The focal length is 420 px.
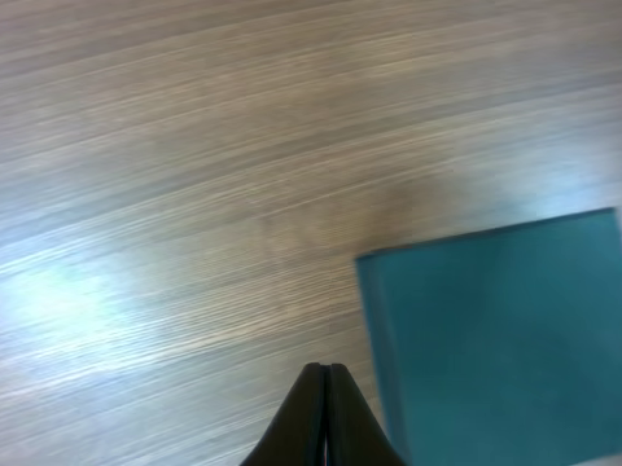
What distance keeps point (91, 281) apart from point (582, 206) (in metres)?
0.46

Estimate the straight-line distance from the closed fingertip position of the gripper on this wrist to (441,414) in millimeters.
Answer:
235

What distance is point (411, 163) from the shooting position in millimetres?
396

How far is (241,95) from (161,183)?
109mm

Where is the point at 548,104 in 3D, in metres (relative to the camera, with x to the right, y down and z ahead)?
(0.241, -0.131, 0.414)

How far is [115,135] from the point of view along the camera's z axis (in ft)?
1.25

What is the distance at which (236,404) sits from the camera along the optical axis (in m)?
0.36

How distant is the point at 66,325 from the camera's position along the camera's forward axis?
0.36 m

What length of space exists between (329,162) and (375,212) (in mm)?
63

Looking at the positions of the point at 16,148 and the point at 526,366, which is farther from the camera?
the point at 16,148

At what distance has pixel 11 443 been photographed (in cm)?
34.7

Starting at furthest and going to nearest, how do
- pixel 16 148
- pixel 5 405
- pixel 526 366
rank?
pixel 16 148 → pixel 5 405 → pixel 526 366

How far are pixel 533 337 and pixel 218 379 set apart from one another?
0.26 meters

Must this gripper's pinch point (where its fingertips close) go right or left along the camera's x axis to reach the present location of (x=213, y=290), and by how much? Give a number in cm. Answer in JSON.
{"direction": "left", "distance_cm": 8.8}

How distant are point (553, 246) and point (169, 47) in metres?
0.37

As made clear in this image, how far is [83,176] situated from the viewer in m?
0.38

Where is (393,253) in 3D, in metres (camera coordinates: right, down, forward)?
(0.060, 0.015, 0.303)

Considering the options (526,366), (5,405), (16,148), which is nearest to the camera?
(526,366)

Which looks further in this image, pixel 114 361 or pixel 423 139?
pixel 423 139

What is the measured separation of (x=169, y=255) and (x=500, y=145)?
33.0 centimetres

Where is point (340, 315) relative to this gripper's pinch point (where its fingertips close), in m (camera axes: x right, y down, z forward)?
(0.023, 0.040, 0.281)

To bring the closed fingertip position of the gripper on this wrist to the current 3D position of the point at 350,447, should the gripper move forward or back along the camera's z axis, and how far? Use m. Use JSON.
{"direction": "back", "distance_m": 0.036}

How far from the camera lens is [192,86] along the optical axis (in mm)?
390

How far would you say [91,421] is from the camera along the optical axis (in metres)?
0.35

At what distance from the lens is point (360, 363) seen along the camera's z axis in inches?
14.68

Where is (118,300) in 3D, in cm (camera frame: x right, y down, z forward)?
(-16.4, 5.8, 36.5)

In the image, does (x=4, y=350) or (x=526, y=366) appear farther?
(x=4, y=350)
